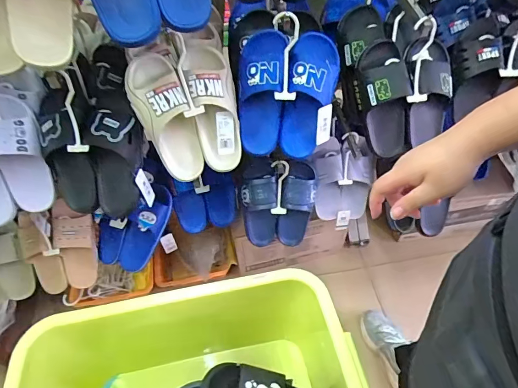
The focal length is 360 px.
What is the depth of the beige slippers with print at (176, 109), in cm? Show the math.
Endpoints: (183, 49), (183, 181)
Actual size ≈ 28.6 cm
Size in pixels = 181 − 49 = 132 px
Distance from the camera = focal length × actual size ÷ size in pixels = 360 × 28.6 ÷ 132 = 78.0 cm
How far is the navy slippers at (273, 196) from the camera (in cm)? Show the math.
Endpoints: (264, 156), (264, 246)
Actual size ≈ 25.6 cm
Size in pixels = 246 − 156 = 90 px
Distance from the camera = focal length × actual size ÷ size in pixels = 360 × 25.6 ÷ 90 = 102.4 cm
